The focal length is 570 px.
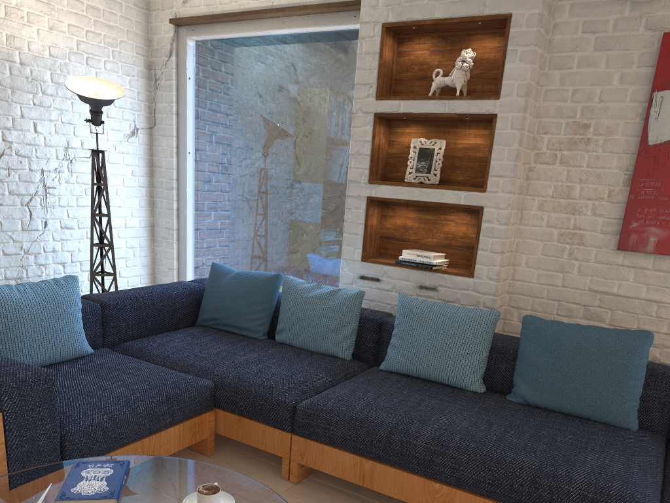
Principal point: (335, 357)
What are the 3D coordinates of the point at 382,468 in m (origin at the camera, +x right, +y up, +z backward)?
(0.19, -0.45, -2.33)

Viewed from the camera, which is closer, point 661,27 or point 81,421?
point 81,421

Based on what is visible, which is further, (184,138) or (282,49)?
(184,138)

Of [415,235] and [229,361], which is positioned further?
[415,235]

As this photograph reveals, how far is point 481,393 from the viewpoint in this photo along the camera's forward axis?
2674 mm

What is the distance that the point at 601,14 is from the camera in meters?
2.65

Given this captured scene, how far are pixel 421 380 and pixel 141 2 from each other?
331 cm

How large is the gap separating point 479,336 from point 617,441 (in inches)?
29.5

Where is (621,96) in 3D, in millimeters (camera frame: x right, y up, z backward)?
(1345, 1224, -2674)

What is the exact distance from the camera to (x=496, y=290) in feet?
9.82

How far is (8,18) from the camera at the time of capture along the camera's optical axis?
3248mm

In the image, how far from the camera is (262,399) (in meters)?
2.58

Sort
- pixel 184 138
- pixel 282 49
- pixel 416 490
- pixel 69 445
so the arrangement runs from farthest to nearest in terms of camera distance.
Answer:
pixel 184 138 > pixel 282 49 > pixel 416 490 > pixel 69 445

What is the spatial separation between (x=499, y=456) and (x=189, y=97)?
339 cm

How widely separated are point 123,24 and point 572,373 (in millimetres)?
3662

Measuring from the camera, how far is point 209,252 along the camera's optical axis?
4322mm

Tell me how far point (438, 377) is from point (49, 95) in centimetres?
295

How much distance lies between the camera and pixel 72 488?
5.30 feet

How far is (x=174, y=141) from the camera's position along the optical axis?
4.15m

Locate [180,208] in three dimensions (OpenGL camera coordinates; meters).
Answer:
(-1.16, 1.12, -4.29)

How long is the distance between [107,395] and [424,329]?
1.47 m

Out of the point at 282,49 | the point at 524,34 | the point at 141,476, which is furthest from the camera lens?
the point at 282,49

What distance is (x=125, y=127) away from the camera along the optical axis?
4045mm
